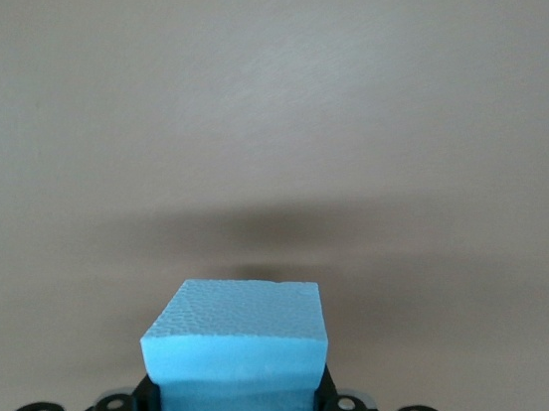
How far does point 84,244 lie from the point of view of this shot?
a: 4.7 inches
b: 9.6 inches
b: 9.6 inches
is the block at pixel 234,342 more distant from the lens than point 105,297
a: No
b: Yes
a: No
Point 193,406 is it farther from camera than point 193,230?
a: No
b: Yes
a: No
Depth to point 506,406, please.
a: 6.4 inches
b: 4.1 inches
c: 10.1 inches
c: 10.1 inches
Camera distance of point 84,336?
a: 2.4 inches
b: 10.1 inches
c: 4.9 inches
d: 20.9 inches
b: 10.1 inches
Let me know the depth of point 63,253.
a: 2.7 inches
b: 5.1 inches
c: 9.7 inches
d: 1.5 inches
c: 9.7 inches
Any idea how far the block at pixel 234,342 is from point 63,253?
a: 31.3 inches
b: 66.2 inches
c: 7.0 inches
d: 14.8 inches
c: 7.0 inches
